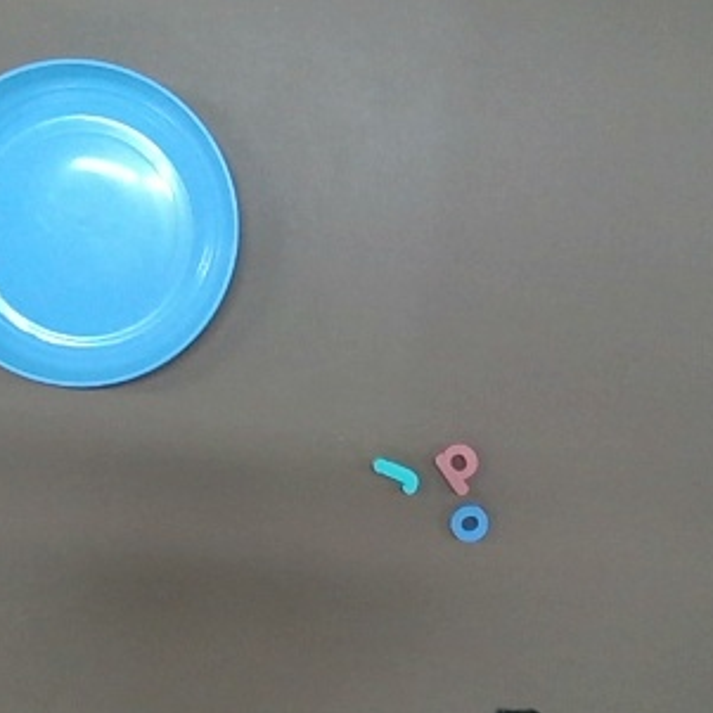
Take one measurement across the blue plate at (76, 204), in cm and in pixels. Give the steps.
Physical size ≈ 19.9 cm
Opposite edges: (76, 60), (76, 384)
Apparent size = 384 - 60 = 324 px
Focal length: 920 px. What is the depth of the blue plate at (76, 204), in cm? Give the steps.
Distance = focal length * physical size / apparent size = 920 * 19.9 / 324 = 56.5 cm
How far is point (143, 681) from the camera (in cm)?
63.0
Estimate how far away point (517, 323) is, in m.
0.60
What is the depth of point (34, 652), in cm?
62.6
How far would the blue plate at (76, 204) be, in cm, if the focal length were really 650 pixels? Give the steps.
Distance = focal length * physical size / apparent size = 650 * 19.9 / 324 = 39.9 cm
